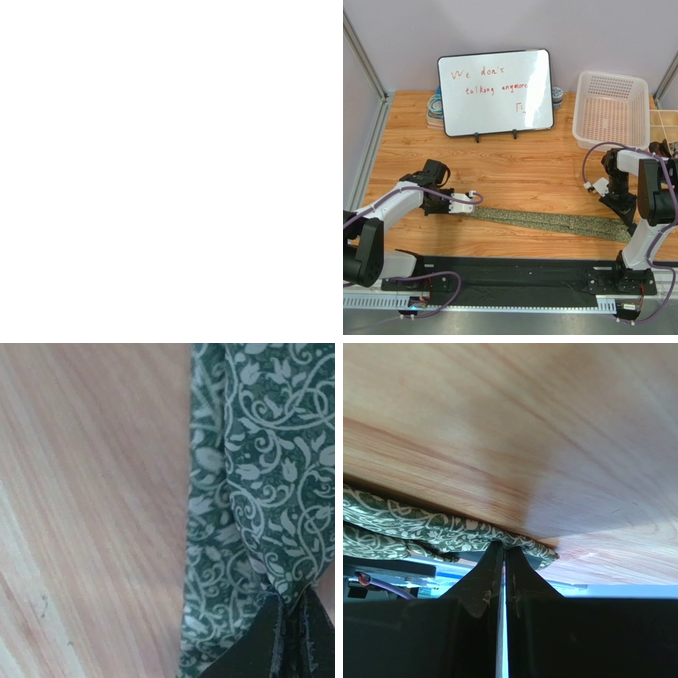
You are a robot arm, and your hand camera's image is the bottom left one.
The depth of pixel (x=124, y=674) is 0.209 m.
The vector from pixel (x=83, y=403) to the bunched cloth at pixel (x=295, y=411) has a length of 0.051 m.
From the look of it, the bunched cloth at pixel (x=295, y=411) is 0.111 m from the camera.
Straight-line distance, pixel (x=0, y=416) to pixel (x=246, y=428): 0.064 m.
In this image, the depth of pixel (x=0, y=416) is roughly 0.149 m.
The camera is separated from pixel (x=246, y=428) by 0.117 m.
